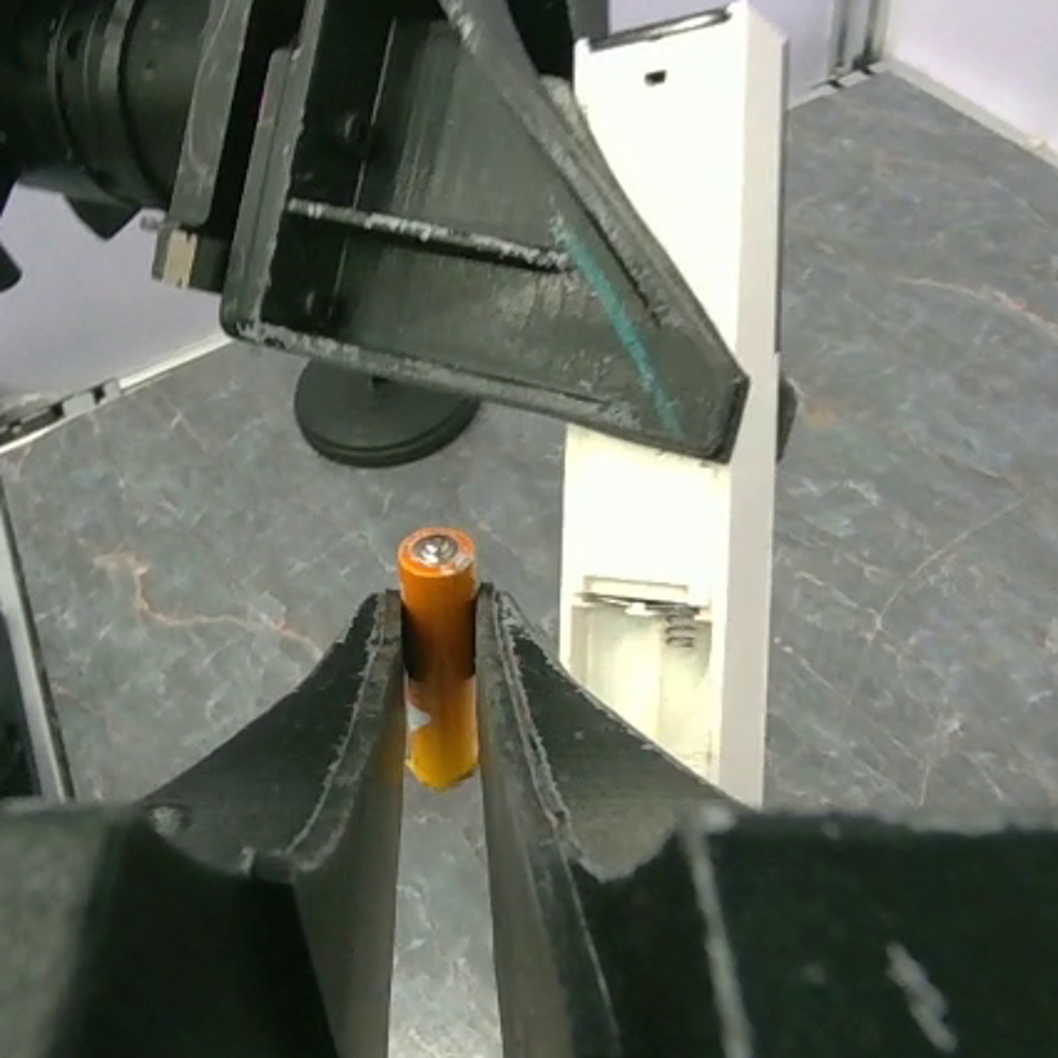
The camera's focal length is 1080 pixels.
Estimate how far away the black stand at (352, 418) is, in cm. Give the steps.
Real span ~ 10.0 cm
Edge pixels: (294, 405), (452, 442)
Span in the image = sqrt((452 - 294)**2 + (442 - 405)**2) = 162 px
Depth = focal length * real span / span in the image = 1080 * 10.0 / 162 = 66.7 cm
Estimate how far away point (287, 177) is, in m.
0.179
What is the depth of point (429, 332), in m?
0.183
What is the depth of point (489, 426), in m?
0.634
